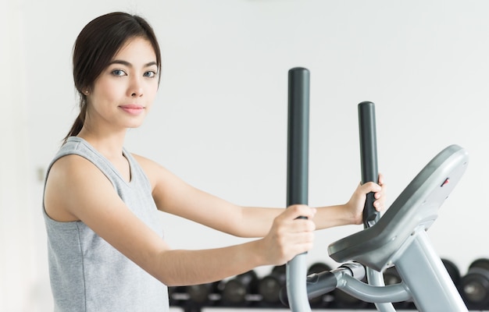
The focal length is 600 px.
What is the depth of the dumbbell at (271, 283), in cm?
367.6
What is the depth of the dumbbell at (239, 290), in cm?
370.7
